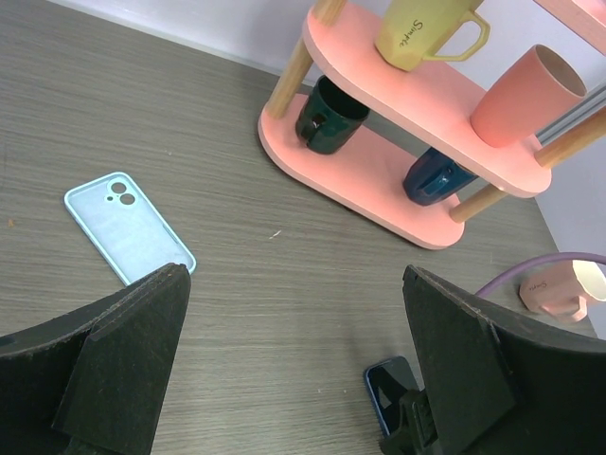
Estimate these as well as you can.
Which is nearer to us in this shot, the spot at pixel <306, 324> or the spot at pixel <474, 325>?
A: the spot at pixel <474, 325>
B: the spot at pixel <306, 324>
A
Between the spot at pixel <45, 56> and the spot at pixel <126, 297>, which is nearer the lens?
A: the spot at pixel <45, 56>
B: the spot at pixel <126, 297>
B
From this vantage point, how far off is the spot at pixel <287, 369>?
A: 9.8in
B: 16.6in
B
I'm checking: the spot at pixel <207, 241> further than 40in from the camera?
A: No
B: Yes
A
